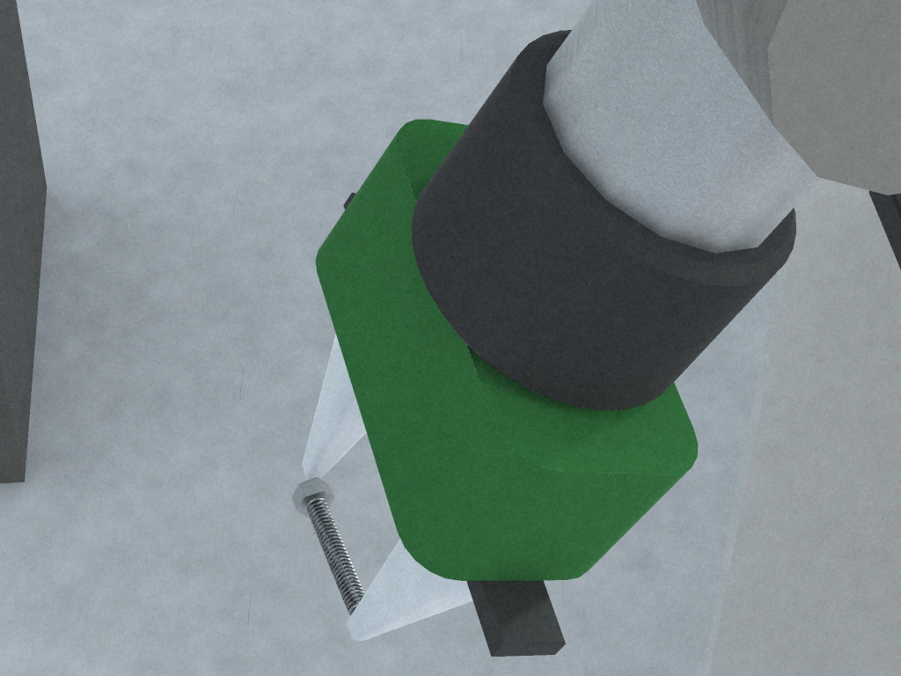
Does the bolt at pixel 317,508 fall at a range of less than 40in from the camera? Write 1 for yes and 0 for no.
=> 1
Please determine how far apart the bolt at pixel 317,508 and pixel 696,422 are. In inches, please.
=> 69.6
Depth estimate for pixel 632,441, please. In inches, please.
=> 16.2
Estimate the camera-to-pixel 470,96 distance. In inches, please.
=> 106.3
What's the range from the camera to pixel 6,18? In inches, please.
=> 87.7
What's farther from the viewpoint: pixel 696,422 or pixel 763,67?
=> pixel 696,422
